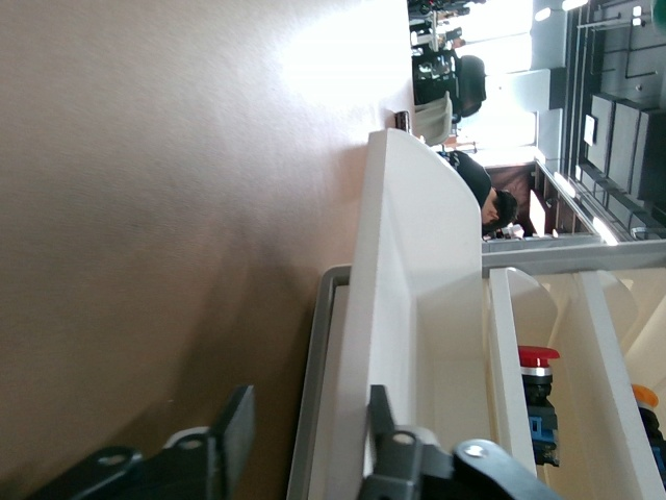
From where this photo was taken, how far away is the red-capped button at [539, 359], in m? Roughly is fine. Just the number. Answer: 0.29
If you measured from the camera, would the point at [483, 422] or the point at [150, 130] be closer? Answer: point at [150, 130]
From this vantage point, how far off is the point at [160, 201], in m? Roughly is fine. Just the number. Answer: 0.17
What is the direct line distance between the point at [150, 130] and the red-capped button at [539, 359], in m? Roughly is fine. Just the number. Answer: 0.28
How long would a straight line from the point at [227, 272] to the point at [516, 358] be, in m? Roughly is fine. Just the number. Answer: 0.20
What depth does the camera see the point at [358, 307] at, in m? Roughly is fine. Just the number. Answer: 0.17
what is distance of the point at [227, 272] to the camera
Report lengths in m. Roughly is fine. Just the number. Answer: 0.22
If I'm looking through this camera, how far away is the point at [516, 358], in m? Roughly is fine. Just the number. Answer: 0.28
